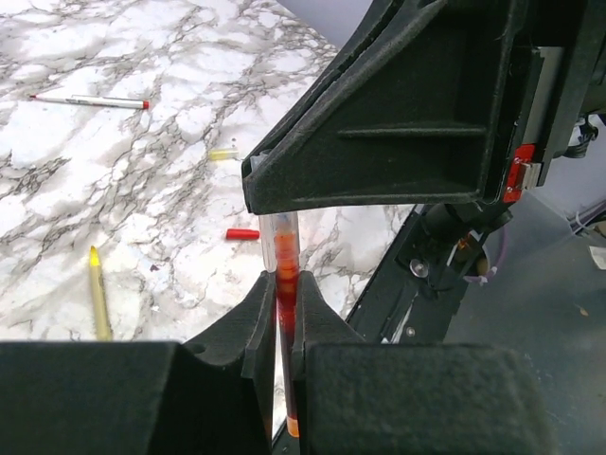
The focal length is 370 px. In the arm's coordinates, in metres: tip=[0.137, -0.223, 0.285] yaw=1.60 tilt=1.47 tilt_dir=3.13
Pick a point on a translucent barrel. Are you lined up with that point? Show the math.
Translucent barrel: at (282, 250)
Going straight down, the gripper lands at: (289, 279)
Offset right in the image ≈ -0.007 m
Offset up in the image ≈ 0.003 m
Image right, in the arm's axes = (cos(yaw), sin(yaw)) = (cos(1.60), sin(1.60)) = (-0.029, 1.000)
Image up, in the arm's axes = (-sin(yaw), cos(yaw)) = (-1.000, -0.029)
Move = offset right × image right + offset up × image up = -0.007 × (-0.029, 1.000) + 0.003 × (-1.000, -0.029) = (-0.003, -0.007) m
Target = tip + move = (0.137, -0.223) + (-0.003, -0.007) = (0.134, -0.230) m
Distance to move = √((-0.003)² + (-0.007)²) = 0.008 m
Lined up (within 0.02 m)? 0.008 < 0.02, so yes
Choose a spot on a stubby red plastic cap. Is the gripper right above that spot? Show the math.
Stubby red plastic cap: at (243, 234)
Going straight down, the gripper lands at: (289, 279)
Offset right in the image ≈ 0.016 m (measured parallel to the ground, though from here the point appears left of the landing spot)
Offset up in the image ≈ 0.185 m
Image right, in the arm's axes = (cos(yaw), sin(yaw)) = (cos(1.60), sin(1.60)) = (-0.029, 1.000)
Image up, in the arm's axes = (-sin(yaw), cos(yaw)) = (-1.000, -0.029)
Move = offset right × image right + offset up × image up = 0.016 × (-0.029, 1.000) + 0.185 × (-1.000, -0.029) = (-0.185, 0.011) m
Target = tip + move = (0.137, -0.223) + (-0.185, 0.011) = (-0.048, -0.212) m
Distance to move = √((-0.185)² + 0.011²) = 0.185 m
Lined up (within 0.02 m)? 0.185 ≥ 0.02, so no
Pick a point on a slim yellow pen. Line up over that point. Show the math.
Slim yellow pen: at (98, 299)
Going straight down, the gripper lands at: (289, 279)
Offset right in the image ≈ -0.120 m
Offset up in the image ≈ 0.081 m (measured parallel to the ground, though from here the point appears below the landing spot)
Image right, in the arm's axes = (cos(yaw), sin(yaw)) = (cos(1.60), sin(1.60)) = (-0.029, 1.000)
Image up, in the arm's axes = (-sin(yaw), cos(yaw)) = (-1.000, -0.029)
Move = offset right × image right + offset up × image up = -0.120 × (-0.029, 1.000) + 0.081 × (-1.000, -0.029) = (-0.078, -0.122) m
Target = tip + move = (0.137, -0.223) + (-0.078, -0.122) = (0.059, -0.345) m
Distance to move = √((-0.078)² + (-0.122)²) = 0.145 m
Lined up before moving (within 0.02 m)? 0.145 ≥ 0.02, so no
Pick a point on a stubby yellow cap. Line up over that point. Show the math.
Stubby yellow cap: at (224, 153)
Going straight down, the gripper lands at: (289, 279)
Offset right in the image ≈ -0.023 m
Offset up in the image ≈ 0.307 m
Image right, in the arm's axes = (cos(yaw), sin(yaw)) = (cos(1.60), sin(1.60)) = (-0.029, 1.000)
Image up, in the arm's axes = (-sin(yaw), cos(yaw)) = (-1.000, -0.029)
Move = offset right × image right + offset up × image up = -0.023 × (-0.029, 1.000) + 0.307 × (-1.000, -0.029) = (-0.306, -0.032) m
Target = tip + move = (0.137, -0.223) + (-0.306, -0.032) = (-0.169, -0.255) m
Distance to move = √((-0.306)² + (-0.032)²) = 0.308 m
Lined up before moving (within 0.02 m)? 0.308 ≥ 0.02, so no
